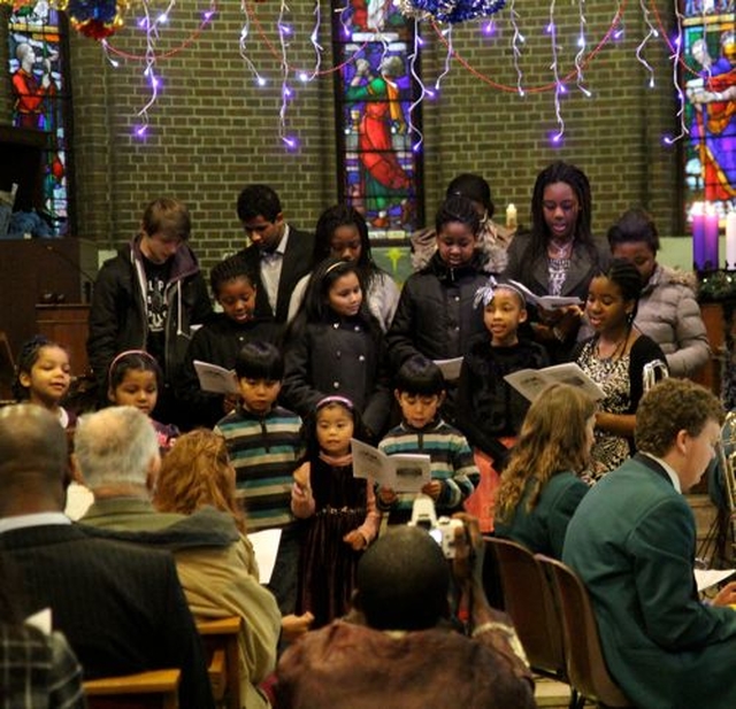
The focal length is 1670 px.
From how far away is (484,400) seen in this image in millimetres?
6590

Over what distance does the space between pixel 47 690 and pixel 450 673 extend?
0.89m

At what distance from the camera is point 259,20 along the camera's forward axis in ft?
43.5

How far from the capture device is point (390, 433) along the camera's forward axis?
6344 mm

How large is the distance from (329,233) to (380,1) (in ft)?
22.9

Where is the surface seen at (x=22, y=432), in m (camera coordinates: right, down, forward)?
(-0.65, 0.15, 3.17)

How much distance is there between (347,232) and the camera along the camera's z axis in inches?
282

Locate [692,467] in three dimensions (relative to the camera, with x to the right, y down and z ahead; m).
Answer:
(0.87, 0.30, 4.50)

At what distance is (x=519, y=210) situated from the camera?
1341cm

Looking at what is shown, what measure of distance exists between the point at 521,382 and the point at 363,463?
0.70 metres

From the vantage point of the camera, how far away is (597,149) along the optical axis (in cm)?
1345

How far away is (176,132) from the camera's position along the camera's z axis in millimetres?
13094

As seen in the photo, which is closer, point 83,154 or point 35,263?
point 35,263

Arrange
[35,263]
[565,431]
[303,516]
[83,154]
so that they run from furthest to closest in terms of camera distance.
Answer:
[83,154]
[35,263]
[303,516]
[565,431]

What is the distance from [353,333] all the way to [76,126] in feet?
22.4

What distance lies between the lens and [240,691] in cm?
425

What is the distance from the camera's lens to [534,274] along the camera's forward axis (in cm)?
702

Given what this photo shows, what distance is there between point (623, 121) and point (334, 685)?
11.0 meters

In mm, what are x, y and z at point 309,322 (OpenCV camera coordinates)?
(-239, -133, 6895)

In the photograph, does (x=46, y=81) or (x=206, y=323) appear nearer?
(x=206, y=323)

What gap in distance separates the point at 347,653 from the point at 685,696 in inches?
67.8

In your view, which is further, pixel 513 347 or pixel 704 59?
pixel 704 59

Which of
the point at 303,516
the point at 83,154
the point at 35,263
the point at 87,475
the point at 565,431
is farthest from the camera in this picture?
the point at 83,154
